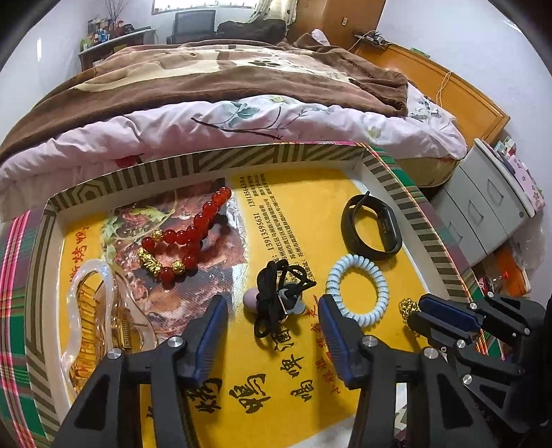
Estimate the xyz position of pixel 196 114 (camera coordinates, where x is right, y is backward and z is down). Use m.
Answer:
(-0.160, -0.381, -0.228)

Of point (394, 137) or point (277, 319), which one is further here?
point (394, 137)

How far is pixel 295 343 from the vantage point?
4.66 inches

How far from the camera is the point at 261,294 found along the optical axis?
4.54 inches

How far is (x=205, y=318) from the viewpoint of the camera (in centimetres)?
8.8

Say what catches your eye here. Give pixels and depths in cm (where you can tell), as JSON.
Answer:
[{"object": "red bead bracelet", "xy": [186, 236]}, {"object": "black cord pendant", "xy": [276, 296]}, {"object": "shallow box tray", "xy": [276, 157], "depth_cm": 19.5}, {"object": "gold bead bracelet", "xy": [407, 307]}, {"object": "pale blue coil band", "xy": [358, 290]}, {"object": "black wristband", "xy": [370, 227], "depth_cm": 19.1}]

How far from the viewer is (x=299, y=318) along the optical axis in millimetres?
129

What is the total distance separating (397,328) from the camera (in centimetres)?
13.5

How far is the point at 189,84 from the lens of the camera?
0.468 m

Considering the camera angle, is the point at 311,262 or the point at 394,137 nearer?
the point at 311,262

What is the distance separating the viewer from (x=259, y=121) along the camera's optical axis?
1.376 feet

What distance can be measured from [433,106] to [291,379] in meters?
1.223

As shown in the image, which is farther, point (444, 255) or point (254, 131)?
point (254, 131)

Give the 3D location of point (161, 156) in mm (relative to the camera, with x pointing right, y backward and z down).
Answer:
(-239, -396, -146)

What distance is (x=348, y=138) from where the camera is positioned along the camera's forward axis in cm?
50.2

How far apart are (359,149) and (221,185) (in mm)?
153

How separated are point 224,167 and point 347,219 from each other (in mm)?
113

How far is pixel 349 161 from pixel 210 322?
8.45 inches
